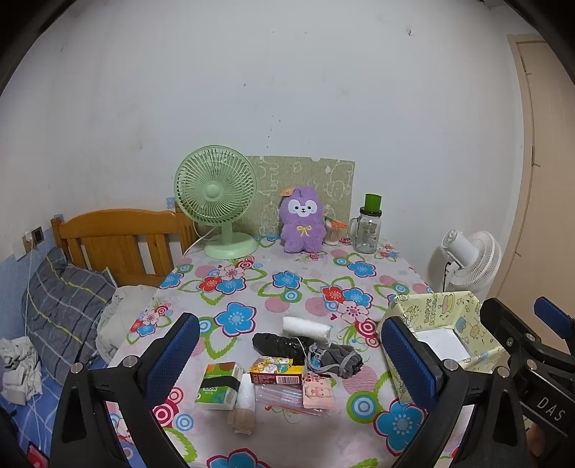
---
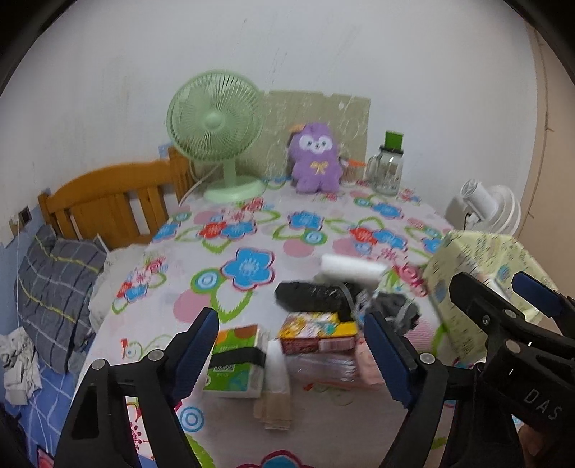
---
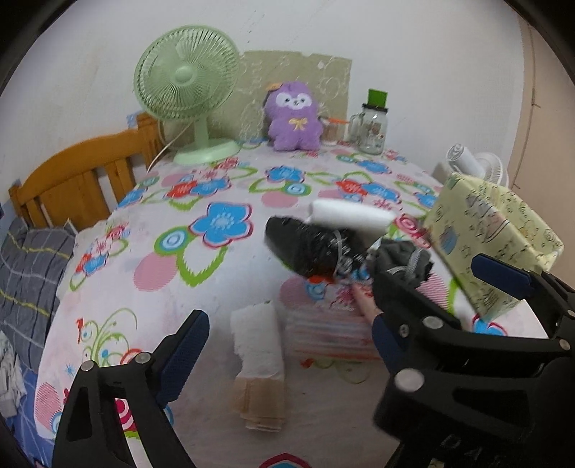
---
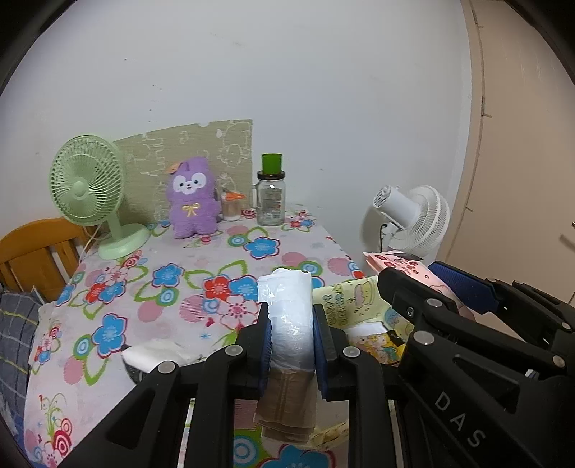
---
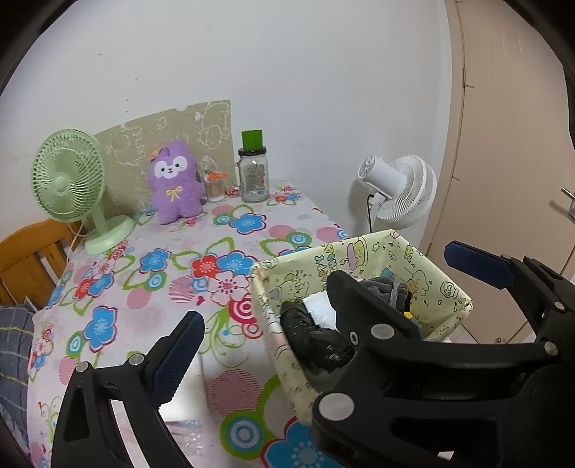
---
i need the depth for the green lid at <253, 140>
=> Around 48.2 cm.
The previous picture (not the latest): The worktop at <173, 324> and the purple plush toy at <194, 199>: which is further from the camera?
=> The purple plush toy lies farther out.
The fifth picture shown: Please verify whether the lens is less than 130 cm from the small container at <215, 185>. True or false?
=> True.
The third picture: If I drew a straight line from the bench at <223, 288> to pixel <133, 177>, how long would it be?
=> Around 65.1 cm, point to point.
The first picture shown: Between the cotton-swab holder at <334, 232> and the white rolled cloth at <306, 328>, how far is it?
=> The distance is about 47.3 cm.
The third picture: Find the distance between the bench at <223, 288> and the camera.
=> It's about 19.7 cm away.
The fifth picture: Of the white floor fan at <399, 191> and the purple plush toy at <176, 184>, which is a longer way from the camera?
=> The white floor fan sits farther back.
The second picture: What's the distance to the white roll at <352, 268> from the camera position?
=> The camera is 22.0 cm from the white roll at <352, 268>.
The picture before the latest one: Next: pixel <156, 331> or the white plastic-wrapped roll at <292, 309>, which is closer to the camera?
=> The white plastic-wrapped roll at <292, 309>, I think.
